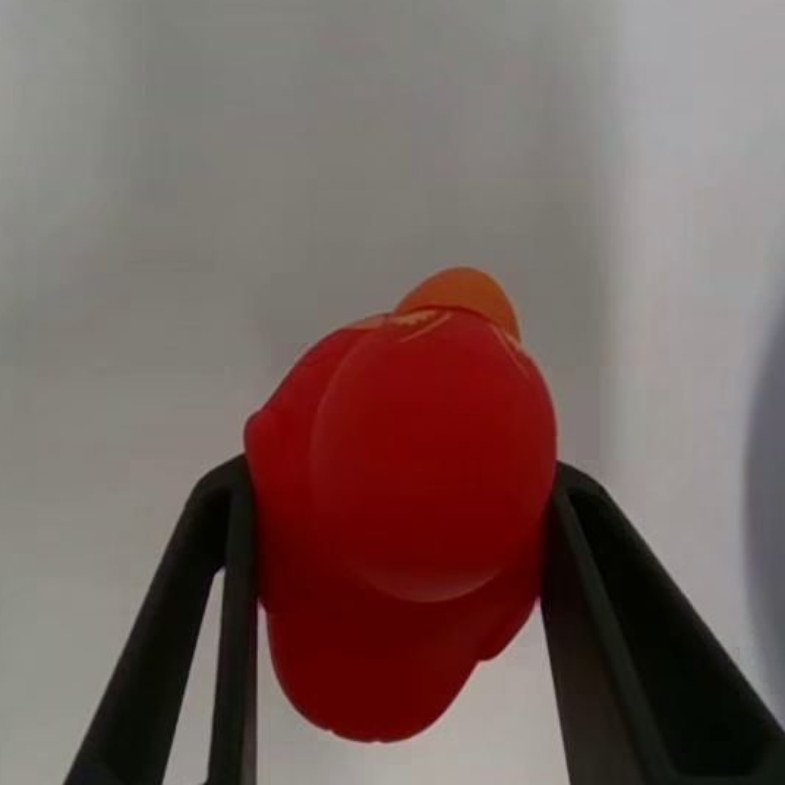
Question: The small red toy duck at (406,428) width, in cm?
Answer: 3.3

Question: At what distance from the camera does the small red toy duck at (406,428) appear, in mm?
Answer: 99

